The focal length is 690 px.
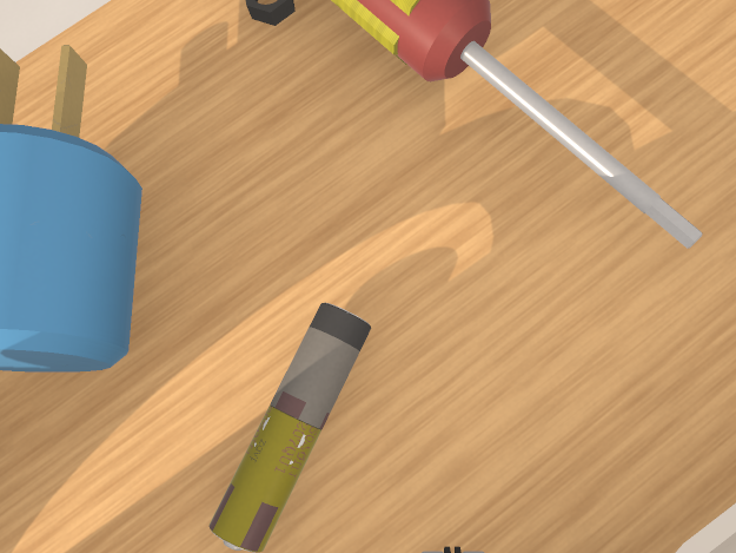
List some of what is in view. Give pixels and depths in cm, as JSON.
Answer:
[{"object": "battery", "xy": [289, 429], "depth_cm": 12.1}, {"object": "nut", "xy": [271, 10], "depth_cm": 14.8}, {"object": "screwdriver", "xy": [457, 44], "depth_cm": 13.0}, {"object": "charger", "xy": [24, 239], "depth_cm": 10.9}]

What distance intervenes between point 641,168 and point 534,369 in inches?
1.84

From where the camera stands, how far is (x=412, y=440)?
12.9cm

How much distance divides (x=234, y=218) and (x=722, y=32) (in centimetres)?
10.9

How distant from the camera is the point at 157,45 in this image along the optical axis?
15.5cm

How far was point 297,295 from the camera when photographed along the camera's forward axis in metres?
0.14

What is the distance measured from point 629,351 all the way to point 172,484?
8.9 centimetres

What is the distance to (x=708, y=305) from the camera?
0.425 feet

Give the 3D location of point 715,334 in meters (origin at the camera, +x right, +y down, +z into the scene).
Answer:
(0.066, 0.011, 0.128)

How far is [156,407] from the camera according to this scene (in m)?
0.14

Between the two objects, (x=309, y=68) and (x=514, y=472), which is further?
(x=309, y=68)

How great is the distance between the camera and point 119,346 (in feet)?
0.40

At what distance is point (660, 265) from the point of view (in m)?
0.13

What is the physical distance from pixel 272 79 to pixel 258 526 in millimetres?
90

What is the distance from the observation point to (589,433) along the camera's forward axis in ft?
0.41

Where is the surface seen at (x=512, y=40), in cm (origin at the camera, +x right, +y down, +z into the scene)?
(3.1, -5.0, 14.7)
